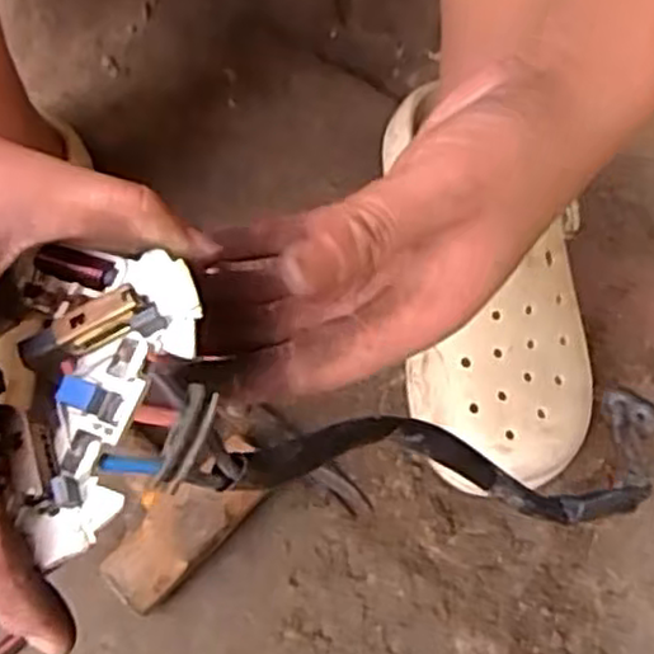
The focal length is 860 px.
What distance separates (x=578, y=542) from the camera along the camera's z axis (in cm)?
50.1

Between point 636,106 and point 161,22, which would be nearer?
point 636,106

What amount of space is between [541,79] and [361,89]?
342 millimetres

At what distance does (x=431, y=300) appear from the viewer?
0.260 m

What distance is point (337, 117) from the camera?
57.6 cm

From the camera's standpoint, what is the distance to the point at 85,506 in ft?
0.722

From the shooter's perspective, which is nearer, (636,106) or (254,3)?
(636,106)

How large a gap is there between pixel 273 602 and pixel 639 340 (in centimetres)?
27.2

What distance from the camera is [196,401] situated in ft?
0.742

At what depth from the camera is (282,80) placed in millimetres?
583

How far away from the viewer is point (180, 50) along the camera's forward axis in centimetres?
58.8

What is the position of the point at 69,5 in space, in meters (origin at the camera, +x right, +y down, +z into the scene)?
(-0.182, -0.227, 0.590)

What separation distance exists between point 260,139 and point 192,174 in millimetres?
52

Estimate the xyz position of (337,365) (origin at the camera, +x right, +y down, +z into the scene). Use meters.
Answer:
(0.003, 0.011, 0.271)

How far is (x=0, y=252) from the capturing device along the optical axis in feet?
0.726

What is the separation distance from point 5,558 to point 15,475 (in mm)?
22

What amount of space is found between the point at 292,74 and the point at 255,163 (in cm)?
7.2

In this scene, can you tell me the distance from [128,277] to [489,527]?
32.5 centimetres

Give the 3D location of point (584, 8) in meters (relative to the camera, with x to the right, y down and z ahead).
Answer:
(0.083, -0.103, 0.272)

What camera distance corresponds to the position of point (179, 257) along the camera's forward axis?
0.241 metres
